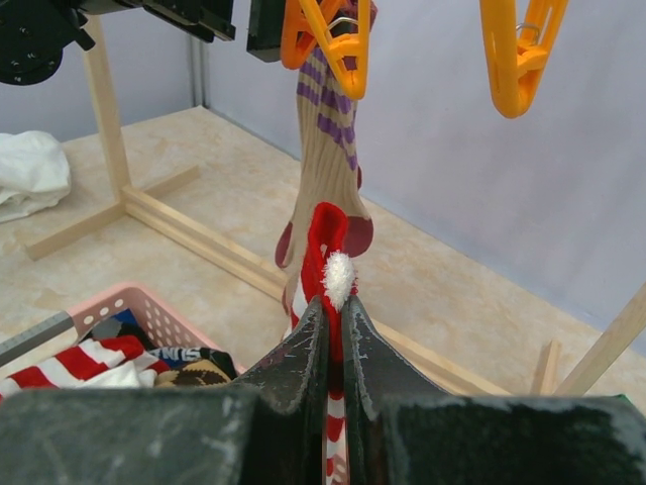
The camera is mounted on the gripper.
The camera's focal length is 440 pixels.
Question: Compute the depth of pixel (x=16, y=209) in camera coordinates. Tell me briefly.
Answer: Pixel (x=16, y=209) is at a depth of 23.5 inches.

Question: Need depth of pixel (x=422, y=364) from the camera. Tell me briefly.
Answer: The depth of pixel (x=422, y=364) is 18.3 inches.

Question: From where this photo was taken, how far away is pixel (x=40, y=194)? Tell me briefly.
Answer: The z-distance from the camera to pixel (x=40, y=194) is 23.5 inches.

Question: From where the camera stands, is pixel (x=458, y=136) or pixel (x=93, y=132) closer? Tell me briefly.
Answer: Weighing pixel (x=458, y=136) against pixel (x=93, y=132) for camera distance, the nearer is pixel (x=458, y=136).

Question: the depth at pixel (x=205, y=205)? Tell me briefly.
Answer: From the lens, pixel (x=205, y=205) is about 26.7 inches away.

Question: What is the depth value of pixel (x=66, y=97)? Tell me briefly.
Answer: The distance from the camera to pixel (x=66, y=97) is 30.6 inches.

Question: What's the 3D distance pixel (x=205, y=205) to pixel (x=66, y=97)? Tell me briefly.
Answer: The actual distance between pixel (x=205, y=205) and pixel (x=66, y=97) is close to 13.5 inches.

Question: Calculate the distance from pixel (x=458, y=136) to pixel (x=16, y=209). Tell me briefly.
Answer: The 3D distance between pixel (x=458, y=136) and pixel (x=16, y=209) comes to 24.1 inches.

